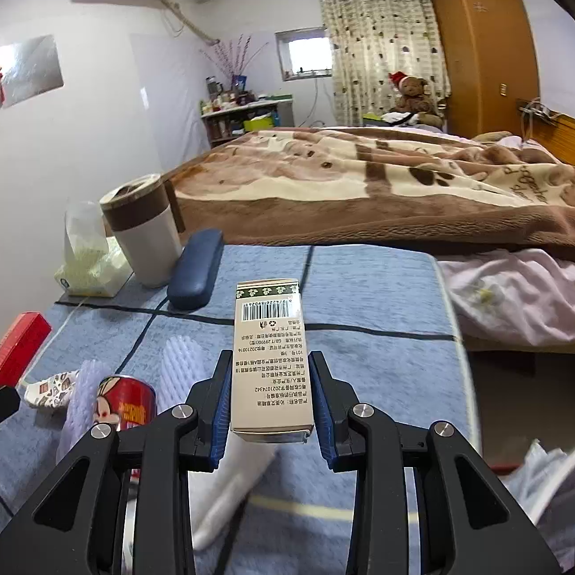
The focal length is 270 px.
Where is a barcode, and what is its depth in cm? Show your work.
Position in the image: (269, 311)
Opposite edges: (242, 311), (292, 307)
Size in the image = sqrt((292 - 242)^2 + (311 - 307)^2) = 50 px
Real size ≈ 2.2 cm
Distance = focal length * real size / size in the image = 270 * 2.2 / 50 = 11.9 cm
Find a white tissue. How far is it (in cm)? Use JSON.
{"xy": [226, 482], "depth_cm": 13.8}
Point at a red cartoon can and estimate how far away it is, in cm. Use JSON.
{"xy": [124, 404], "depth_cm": 16.3}
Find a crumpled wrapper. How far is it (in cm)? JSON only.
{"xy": [53, 389], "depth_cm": 20.2}
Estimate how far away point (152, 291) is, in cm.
33.7
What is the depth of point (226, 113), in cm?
202.2
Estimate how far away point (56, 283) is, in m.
1.073
